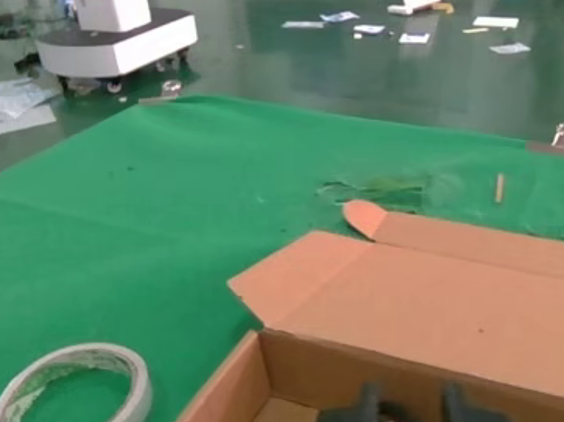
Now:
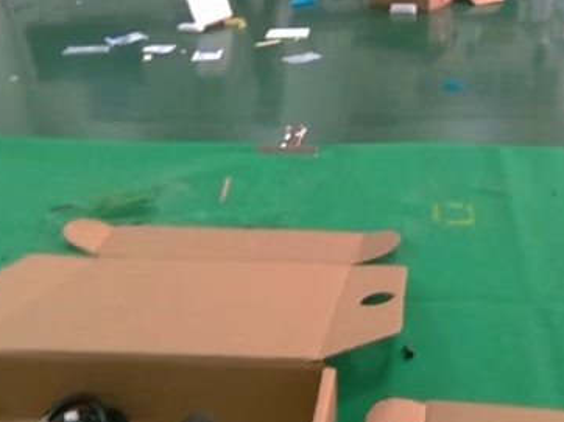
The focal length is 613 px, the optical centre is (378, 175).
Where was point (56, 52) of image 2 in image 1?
[276, 25]
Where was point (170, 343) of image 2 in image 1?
[498, 368]
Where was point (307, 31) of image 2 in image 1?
[516, 22]
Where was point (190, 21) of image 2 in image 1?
[400, 3]
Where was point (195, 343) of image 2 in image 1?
[527, 373]
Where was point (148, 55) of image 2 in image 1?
[358, 34]
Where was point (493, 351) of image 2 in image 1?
out of view
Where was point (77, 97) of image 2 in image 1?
[291, 69]
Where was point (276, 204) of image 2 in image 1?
[560, 212]
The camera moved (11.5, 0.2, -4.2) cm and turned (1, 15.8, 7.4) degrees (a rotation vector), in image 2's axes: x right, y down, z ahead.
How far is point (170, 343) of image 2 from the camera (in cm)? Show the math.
Same point in image 1: (498, 368)
Lens distortion: small
With the camera's turn undone = (498, 368) rotated by (-1, -15.8, -7.4) degrees = (352, 370)
Disparity in x = 352 - 170 = 182 px
Pixels from centre = 352 - 378 = -26 px
Depth = (focal length × move right - pixels from centre × move ahead) / disparity = (613 × 11.5 - (-26) × (-4.2)) / 182 = (7049.5 - 109.2) / 182 = 6940.3 / 182 = 38.1 cm
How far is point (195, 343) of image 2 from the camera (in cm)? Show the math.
Same point in image 1: (527, 373)
Lens distortion: small
With the camera's turn undone = (527, 373) rotated by (-1, -15.8, -7.4) degrees = (380, 369)
Disparity in x = 380 - 195 = 185 px
Pixels from centre = 380 - 378 = 2 px
Depth = (focal length × move right - pixels from centre × move ahead) / disparity = (613 × 11.5 - 2 × (-4.2)) / 185 = (7049.5 - (-8.4)) / 185 = 7057.9 / 185 = 38.2 cm
